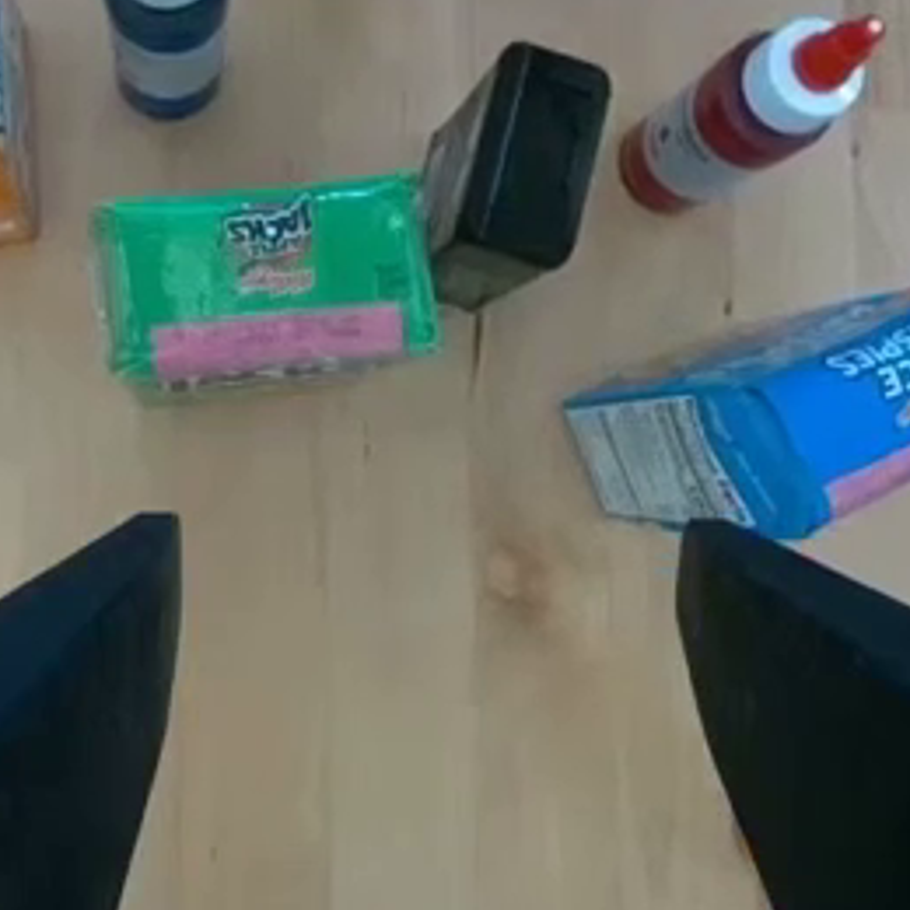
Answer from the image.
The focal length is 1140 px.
(1) For a robot that picked up the red-capped bottle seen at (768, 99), which way would it carry it to reach the green packet, left or right in the frame?
a. left
b. right
Solution: a. left
(2) In terms of width, is the red-capped bottle larger than 7 centimetres?
a. Yes
b. No
Solution: b. No
(3) Is the width of the green packet small enough for fingers that open to 10 centimetres?
a. Yes
b. No
Solution: a. Yes
(4) Moving the green packet toward the red-capped bottle: up or down, as seen in the picture?
a. up
b. down
Solution: a. up
